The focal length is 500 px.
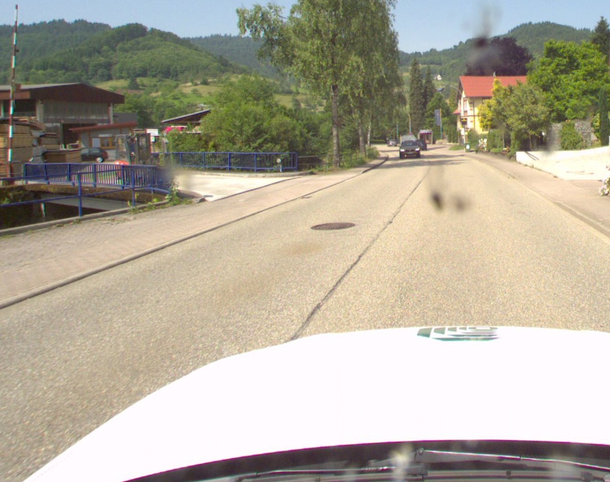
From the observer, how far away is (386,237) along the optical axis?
7998mm

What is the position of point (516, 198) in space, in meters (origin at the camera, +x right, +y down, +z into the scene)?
(5.43, -0.94, 12.09)

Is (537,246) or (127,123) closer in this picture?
(537,246)

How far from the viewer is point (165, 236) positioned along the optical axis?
396 inches

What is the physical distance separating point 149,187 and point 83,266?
10.6m

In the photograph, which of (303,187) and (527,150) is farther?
(527,150)

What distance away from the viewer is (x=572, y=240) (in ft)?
22.2

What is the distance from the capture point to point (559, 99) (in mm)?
32965

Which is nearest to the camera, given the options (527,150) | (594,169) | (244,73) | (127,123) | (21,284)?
(21,284)

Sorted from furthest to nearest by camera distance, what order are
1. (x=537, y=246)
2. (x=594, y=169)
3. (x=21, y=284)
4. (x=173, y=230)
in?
(x=594, y=169) → (x=173, y=230) → (x=21, y=284) → (x=537, y=246)

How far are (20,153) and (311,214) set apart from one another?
2637 centimetres

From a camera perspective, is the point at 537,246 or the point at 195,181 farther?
the point at 195,181

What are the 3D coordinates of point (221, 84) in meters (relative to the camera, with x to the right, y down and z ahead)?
(-6.48, -12.36, 41.78)

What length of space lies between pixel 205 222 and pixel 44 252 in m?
2.79

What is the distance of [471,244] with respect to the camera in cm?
705

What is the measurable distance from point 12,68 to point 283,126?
18.8 metres

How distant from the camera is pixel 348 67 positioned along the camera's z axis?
2484 centimetres

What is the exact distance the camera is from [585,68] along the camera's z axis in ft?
103

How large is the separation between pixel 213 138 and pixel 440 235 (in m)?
33.2

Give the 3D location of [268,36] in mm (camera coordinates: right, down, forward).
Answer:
(-1892, -10193, 25468)

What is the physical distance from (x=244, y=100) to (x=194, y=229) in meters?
33.0

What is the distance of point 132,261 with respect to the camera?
8.31 m

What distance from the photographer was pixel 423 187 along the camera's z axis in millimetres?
15890
